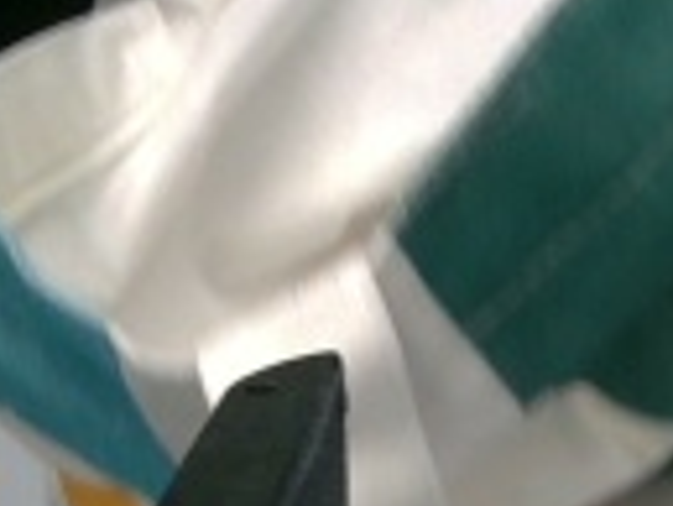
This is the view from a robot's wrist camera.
**Question:** How far away does the surface at x=174, y=44 sit from the point where this was shot?
**Answer:** 29.4 centimeters.

**Question:** So how far is the surface at x=571, y=174 from the surface at x=174, y=44?
**Answer:** 13.9 centimeters.

**Question:** What is the true 3D distance from the surface at x=534, y=185 to the surface at x=566, y=315?
**Answer:** 2.4 centimeters.

**Question:** Camera-to-surface at x=487, y=284 range?
**Answer:** 19.2 centimeters.

